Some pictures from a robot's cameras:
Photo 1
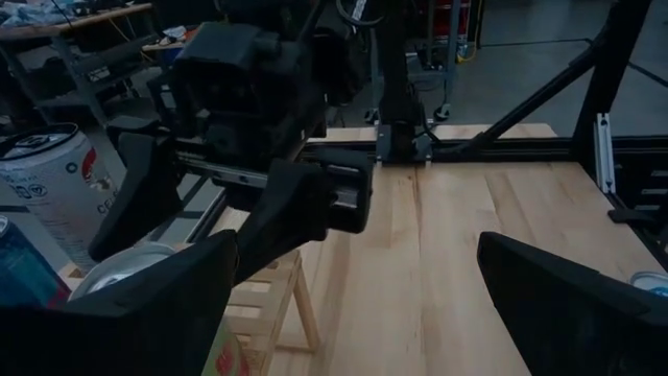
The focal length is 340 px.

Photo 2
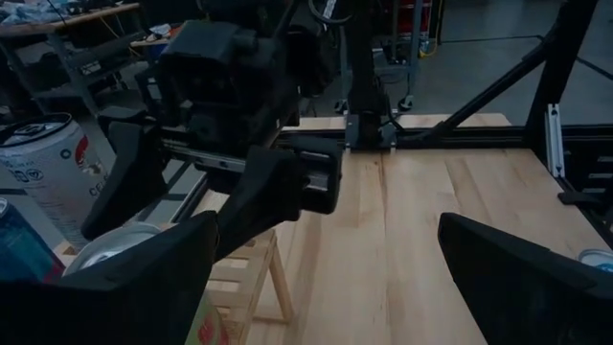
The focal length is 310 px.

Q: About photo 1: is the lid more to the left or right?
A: Left.
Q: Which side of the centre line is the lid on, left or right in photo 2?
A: Left.
